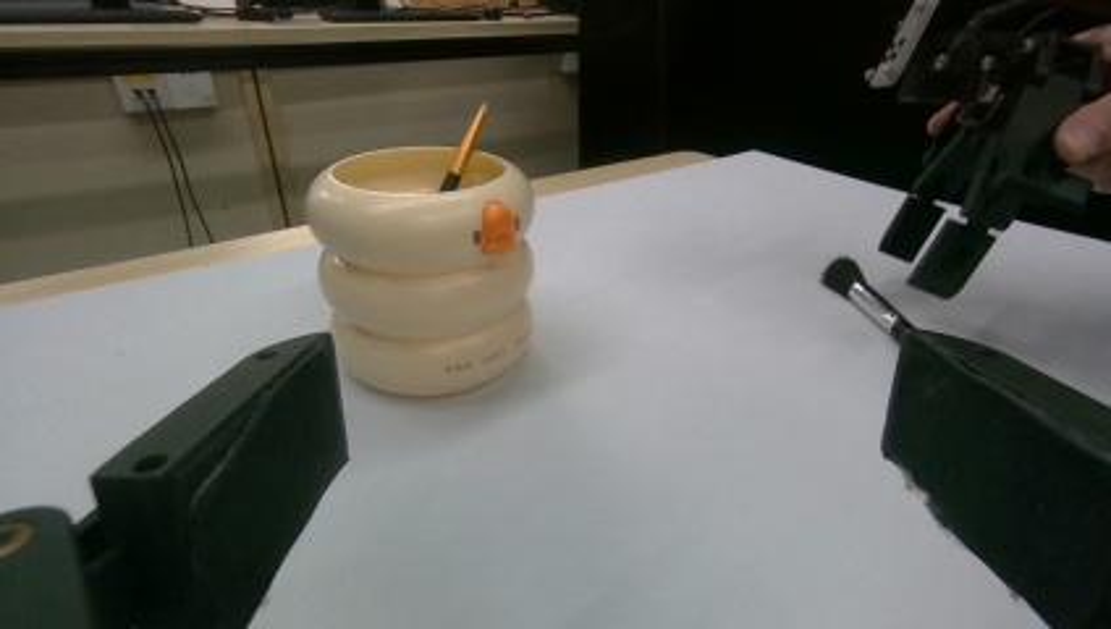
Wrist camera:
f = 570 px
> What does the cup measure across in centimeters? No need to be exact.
The breadth of the cup is about 10 cm.
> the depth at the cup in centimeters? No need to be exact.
Measured from the camera, the cup is 23 cm away.
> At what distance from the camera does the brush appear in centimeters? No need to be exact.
The brush appears at a camera distance of 36 cm.
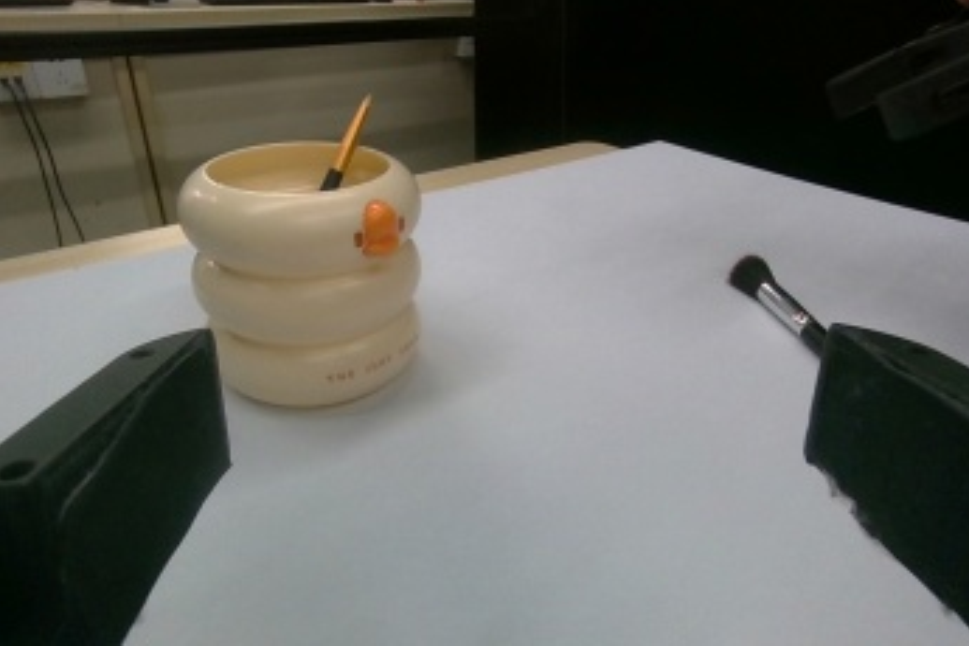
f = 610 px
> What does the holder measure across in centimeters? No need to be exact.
The breadth of the holder is about 9 cm.
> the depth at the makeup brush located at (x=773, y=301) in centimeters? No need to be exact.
Measured from the camera, the makeup brush located at (x=773, y=301) is 36 cm away.
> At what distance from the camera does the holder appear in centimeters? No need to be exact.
The holder appears at a camera distance of 24 cm.
